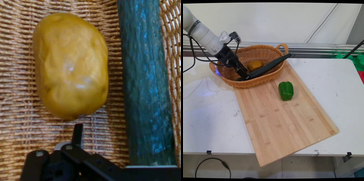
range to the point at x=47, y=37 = 18.1 cm
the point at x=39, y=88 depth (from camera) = 18.4 cm
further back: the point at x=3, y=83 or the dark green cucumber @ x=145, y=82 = the point at x=3, y=83
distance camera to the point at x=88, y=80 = 17.6 cm
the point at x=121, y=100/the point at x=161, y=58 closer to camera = the point at x=161, y=58
